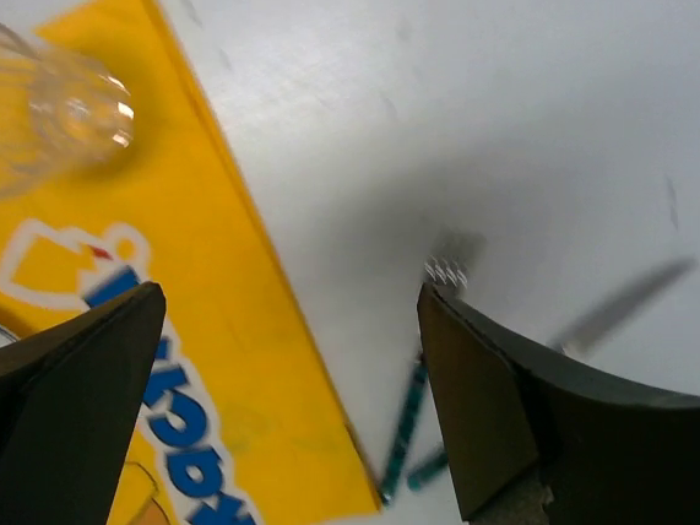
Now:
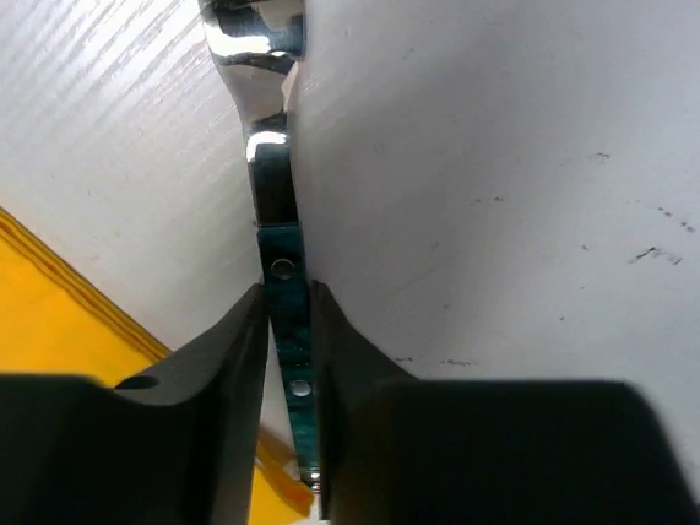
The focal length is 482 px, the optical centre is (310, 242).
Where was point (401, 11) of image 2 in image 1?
[498, 309]
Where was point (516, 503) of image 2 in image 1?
on the gripper
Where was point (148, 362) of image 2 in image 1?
on the gripper
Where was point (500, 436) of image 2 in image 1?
on the gripper
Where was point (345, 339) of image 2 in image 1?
on the gripper
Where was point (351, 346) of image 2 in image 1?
on the gripper
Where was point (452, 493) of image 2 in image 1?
on the gripper
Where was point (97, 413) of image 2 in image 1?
on the gripper
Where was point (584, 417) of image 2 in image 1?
on the gripper
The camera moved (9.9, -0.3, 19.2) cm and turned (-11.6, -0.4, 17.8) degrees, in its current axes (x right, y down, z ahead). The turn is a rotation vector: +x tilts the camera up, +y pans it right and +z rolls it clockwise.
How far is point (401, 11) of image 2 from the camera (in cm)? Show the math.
Same point in image 1: (498, 309)
Lens distortion: small
With the camera's turn undone = (498, 309) rotated by (11.6, 0.4, -17.8) degrees = (499, 151)
Shift in y = 151 − 11 = 140 px
Pixels from centre = 151 − 242 = -91 px
Depth = (focal length × move down − pixels from centre × move ahead) ÷ shift = (482 × (-0.3) − (-91) × 19.2) ÷ 140 = (-144.6 − (-1747.2)) ÷ 140 = 1602.6 ÷ 140 = 11.4 cm
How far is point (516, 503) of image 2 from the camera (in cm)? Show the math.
Same point in image 1: it moves with the camera, so can't triangulate
Depth by eye ≈ 2.9 cm
